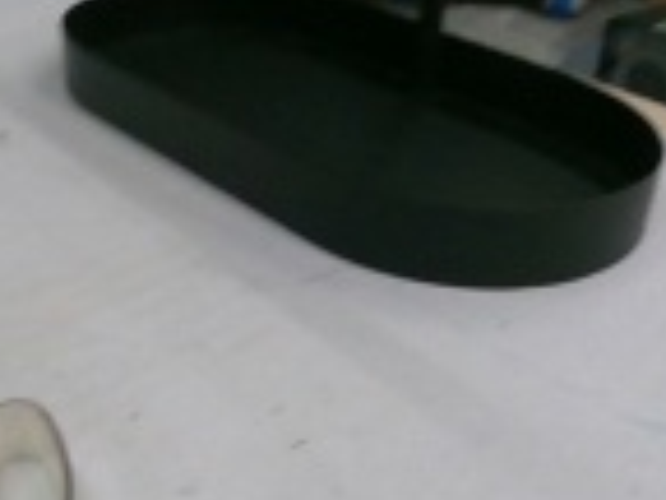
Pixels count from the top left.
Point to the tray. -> <372, 136>
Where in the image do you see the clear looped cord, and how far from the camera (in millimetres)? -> not found
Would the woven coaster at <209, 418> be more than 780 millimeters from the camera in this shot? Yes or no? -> can't see any woven coaster
